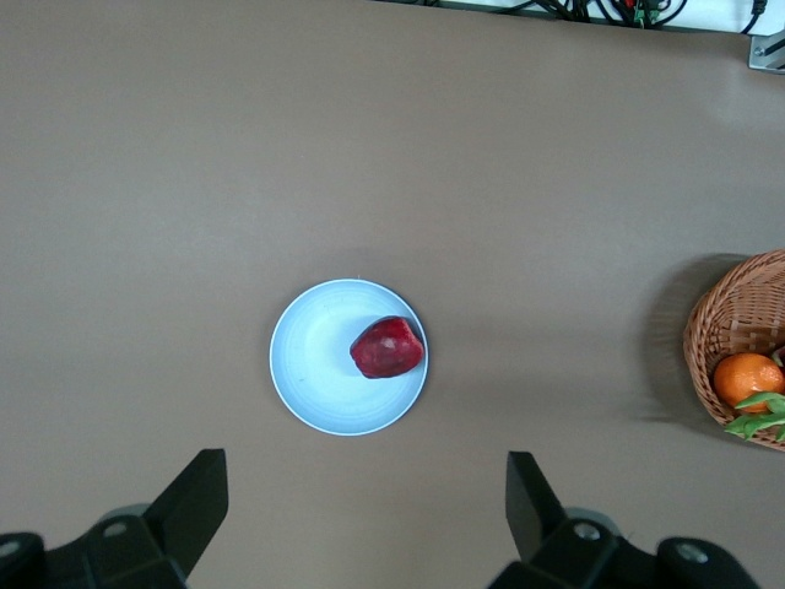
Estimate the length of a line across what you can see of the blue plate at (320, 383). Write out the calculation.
Actual size ≈ 19.7 cm
Edges: (348, 279), (348, 435)
Size in pixels = 435 − 279 = 156 px
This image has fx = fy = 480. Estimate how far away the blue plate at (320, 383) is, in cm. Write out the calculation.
Distance = focal length × actual size ÷ size in pixels = 480 × 19.7 ÷ 156 = 60.6 cm
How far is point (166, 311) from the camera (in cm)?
61.1
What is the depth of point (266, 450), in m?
0.624
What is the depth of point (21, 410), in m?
0.609
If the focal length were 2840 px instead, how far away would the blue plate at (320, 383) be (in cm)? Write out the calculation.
Distance = focal length × actual size ÷ size in pixels = 2840 × 19.7 ÷ 156 = 358.6 cm
